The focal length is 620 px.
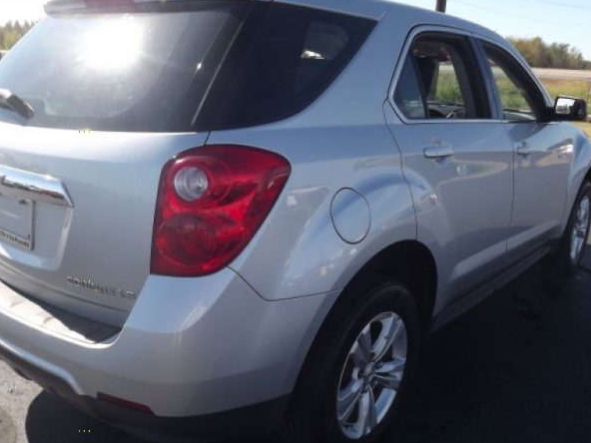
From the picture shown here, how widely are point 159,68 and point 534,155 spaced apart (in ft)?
8.20

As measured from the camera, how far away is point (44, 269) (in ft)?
7.01

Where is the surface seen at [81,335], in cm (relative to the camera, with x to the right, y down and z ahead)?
(-69, 37, 198)

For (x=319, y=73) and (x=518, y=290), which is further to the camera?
(x=518, y=290)

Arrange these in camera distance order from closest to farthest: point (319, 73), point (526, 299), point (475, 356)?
point (319, 73), point (475, 356), point (526, 299)

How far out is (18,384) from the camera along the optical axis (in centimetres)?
302

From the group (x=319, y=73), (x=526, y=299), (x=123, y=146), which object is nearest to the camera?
(x=123, y=146)

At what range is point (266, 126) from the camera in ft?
6.60

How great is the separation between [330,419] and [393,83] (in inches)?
53.8

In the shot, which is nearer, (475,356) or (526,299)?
(475,356)

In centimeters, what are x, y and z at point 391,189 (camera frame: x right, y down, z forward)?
(37, -12, 239)

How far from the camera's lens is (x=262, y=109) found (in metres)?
2.04

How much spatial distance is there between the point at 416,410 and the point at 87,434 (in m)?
1.51

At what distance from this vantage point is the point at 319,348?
2.19 m

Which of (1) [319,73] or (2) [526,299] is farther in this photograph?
(2) [526,299]

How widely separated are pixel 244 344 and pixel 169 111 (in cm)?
77

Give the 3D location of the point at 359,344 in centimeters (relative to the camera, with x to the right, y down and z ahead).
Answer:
(25, 49, 244)

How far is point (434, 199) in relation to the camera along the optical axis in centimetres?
267

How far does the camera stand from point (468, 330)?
3.91 meters

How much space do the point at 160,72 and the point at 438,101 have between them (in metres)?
1.75

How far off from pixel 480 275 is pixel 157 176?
207 cm

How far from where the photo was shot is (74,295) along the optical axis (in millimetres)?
2080

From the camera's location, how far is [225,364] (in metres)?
1.88
